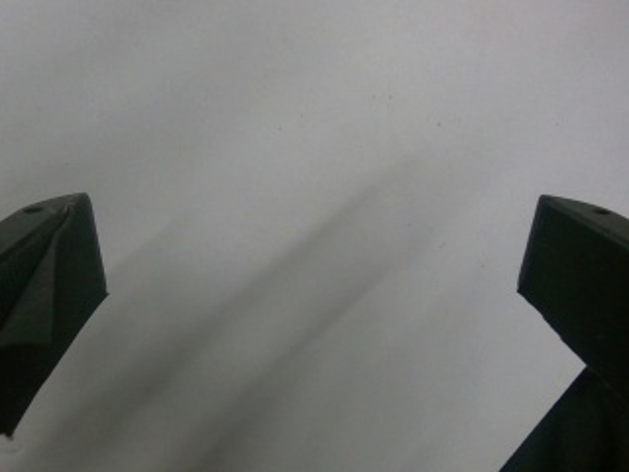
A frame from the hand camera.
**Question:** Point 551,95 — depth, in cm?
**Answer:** 15.2

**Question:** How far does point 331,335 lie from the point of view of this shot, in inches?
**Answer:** 5.0

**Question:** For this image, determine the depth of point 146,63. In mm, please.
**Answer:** 112

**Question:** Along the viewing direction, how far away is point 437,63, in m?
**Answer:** 0.139

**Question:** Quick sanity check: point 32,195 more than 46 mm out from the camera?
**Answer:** yes

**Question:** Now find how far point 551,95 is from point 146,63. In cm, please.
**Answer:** 13.4

